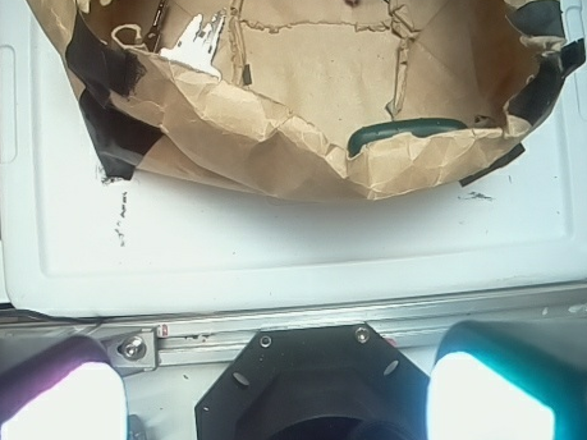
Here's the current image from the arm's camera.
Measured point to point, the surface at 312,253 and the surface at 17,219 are 212 mm apart.
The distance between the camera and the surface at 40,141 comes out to 283 mm.
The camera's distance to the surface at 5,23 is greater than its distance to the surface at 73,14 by 109 mm.
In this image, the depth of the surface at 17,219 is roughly 283 mm.
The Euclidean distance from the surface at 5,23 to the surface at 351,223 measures 291 mm.
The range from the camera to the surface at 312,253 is 290 mm.
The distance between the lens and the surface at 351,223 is 291 mm.
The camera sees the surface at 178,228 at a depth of 287 mm.
